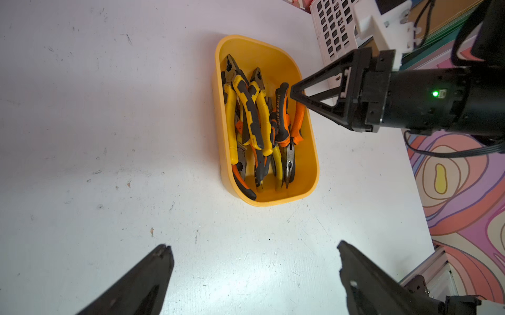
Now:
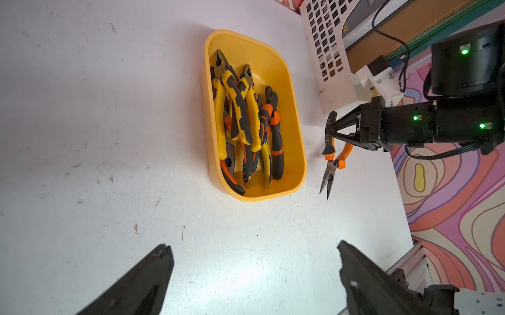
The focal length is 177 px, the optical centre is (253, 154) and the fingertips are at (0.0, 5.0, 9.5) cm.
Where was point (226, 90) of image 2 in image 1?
[237, 95]
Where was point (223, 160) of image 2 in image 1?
[234, 165]
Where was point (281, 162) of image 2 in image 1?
[292, 166]
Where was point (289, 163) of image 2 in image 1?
[300, 166]
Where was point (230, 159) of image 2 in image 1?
[241, 164]
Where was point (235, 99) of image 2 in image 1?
[246, 104]
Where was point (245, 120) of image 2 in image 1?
[256, 124]
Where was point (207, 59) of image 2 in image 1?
[218, 64]
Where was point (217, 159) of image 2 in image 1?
[229, 164]
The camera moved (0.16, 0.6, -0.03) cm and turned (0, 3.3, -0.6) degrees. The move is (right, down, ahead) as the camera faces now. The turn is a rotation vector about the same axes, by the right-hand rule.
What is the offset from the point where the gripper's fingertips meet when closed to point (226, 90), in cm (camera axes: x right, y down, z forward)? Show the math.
In image 1: (237, 95)
Lens distortion: small
With the camera's turn undone = (237, 95) rotated by (0, -3.3, 0.6) degrees = (227, 94)
Shift in y = 94 - 90 = 4 px, too small to triangulate
Estimated depth ~ 27.0 cm
Right of the camera ~ -4.1 cm
Down from the camera ~ -9.2 cm
Offset = (right, down, depth) - fingertips = (-4.1, -9.2, 27.0) - (0.0, 5.0, 9.5) = (-4.1, -14.2, 17.5) cm
Between the fingers? no
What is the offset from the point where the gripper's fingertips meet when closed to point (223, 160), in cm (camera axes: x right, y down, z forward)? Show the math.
In image 1: (234, 165)
Lens distortion: small
With the camera's turn undone = (234, 165) rotated by (0, -3.3, 0.6) degrees = (223, 165)
Shift in y = 165 - 160 = 5 px, too small to triangulate
Estimated depth ~ 25.7 cm
Right of the camera = (x - centre x) * depth / focal length = (223 - 253) * 25.7 / 177 = -4.4 cm
Down from the camera = (y - centre y) * depth / focal length = (160 - 154) * 25.7 / 177 = 0.9 cm
Offset = (right, down, depth) - fingertips = (-4.4, 0.9, 25.7) - (0.0, 5.0, 9.5) = (-4.4, -4.1, 16.2) cm
Between the fingers? no
